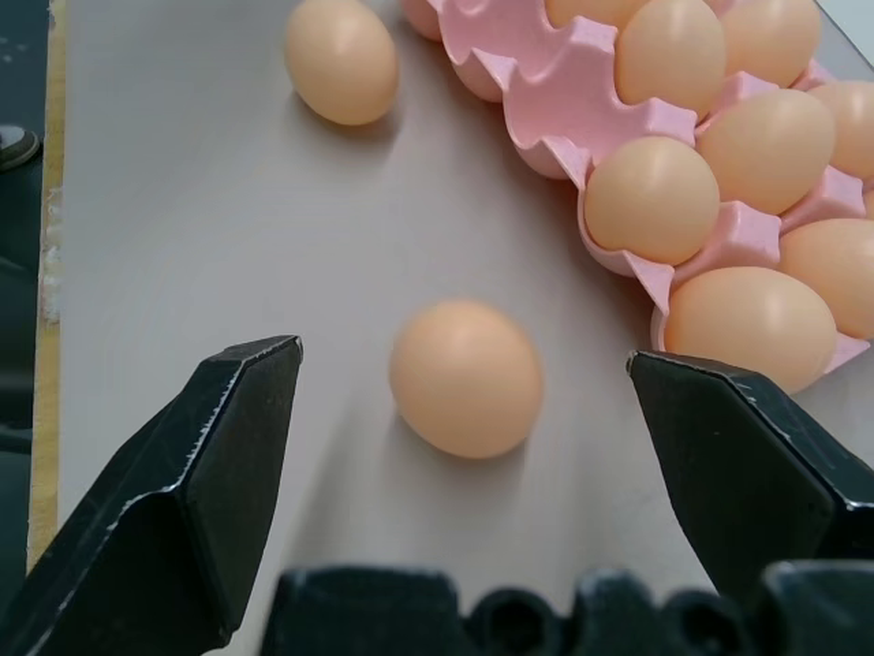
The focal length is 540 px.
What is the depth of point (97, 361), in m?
0.154
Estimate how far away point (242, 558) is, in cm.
6.9
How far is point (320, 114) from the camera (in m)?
0.193
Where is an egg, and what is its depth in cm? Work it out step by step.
Pixel: (342, 55)
Edge pixels: (286, 62), (398, 62)
Span in pixels = 398 - 286 = 112 px
Actual span ≈ 3.9 cm
Depth = focal length · actual span / span in pixels = 540 · 3.9 / 112 = 18.8 cm
